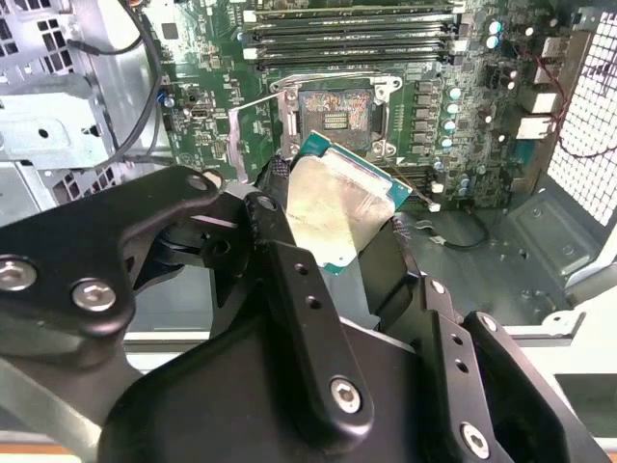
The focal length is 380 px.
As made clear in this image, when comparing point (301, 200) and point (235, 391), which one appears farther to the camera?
point (301, 200)

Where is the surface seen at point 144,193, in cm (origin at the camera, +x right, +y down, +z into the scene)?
(-3.8, -0.8, 8.8)

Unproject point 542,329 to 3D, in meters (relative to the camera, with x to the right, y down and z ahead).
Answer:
(0.148, 0.063, 0.238)

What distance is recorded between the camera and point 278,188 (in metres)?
0.13

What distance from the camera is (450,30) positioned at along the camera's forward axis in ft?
0.88

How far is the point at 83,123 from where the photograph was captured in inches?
9.28

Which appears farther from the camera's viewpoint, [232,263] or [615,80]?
[615,80]

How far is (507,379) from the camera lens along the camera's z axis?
96mm

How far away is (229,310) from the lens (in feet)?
0.32

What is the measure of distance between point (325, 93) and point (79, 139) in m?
0.18

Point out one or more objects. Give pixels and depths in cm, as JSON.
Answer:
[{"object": "cpu", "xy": [338, 207], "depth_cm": 14.5}]

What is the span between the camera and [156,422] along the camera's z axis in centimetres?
5.2

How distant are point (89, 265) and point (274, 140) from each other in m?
0.27

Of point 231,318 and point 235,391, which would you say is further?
point 231,318

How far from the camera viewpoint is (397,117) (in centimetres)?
31.1

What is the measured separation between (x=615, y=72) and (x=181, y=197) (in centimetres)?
26.6

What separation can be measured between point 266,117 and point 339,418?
0.939ft

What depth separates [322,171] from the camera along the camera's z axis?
0.448 ft
